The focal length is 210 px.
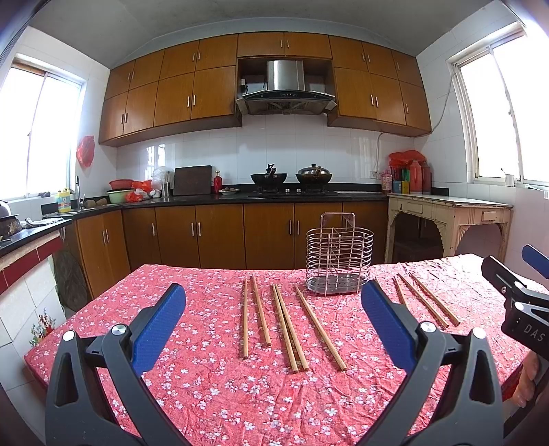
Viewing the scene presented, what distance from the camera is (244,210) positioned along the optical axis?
1.54 meters

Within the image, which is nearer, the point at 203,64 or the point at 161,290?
the point at 161,290

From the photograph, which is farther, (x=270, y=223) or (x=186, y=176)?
(x=186, y=176)

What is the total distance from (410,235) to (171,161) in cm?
243.8

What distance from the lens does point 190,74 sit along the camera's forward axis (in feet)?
4.95

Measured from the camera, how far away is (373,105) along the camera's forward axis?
1.58 meters

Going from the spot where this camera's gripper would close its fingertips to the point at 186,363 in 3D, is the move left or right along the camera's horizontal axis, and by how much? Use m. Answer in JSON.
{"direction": "left", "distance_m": 0.120}

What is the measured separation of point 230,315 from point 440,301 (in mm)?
430

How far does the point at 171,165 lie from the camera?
2.02 metres

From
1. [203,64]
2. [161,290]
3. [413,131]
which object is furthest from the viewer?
[413,131]

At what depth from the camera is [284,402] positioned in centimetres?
17.3

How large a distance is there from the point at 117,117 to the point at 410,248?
112.78 inches

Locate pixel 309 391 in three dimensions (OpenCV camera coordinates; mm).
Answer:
(42, 197, 187)

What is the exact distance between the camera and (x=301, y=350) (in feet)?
0.84

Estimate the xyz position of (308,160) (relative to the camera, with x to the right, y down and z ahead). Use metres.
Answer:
(0.341, -0.623, 2.020)

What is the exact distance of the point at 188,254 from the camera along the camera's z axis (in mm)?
1590

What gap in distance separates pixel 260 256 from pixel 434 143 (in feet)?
6.80

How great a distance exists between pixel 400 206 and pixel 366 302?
148.4 centimetres

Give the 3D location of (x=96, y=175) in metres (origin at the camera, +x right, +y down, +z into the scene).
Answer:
(-1.920, -0.511, 1.657)

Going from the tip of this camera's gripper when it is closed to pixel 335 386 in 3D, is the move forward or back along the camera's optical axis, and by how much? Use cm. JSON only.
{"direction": "forward", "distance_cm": 6.0}

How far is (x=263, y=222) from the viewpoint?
1.55 m

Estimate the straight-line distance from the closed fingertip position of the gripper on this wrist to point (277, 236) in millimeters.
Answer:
1444

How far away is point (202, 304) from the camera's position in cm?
38.7

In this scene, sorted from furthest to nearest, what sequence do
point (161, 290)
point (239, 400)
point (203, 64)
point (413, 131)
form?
point (413, 131) → point (203, 64) → point (161, 290) → point (239, 400)

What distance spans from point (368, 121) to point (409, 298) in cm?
180.3

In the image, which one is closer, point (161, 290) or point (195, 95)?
point (161, 290)

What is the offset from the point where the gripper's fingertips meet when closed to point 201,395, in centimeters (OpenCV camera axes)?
(-8.4, 16.6, 4.4)
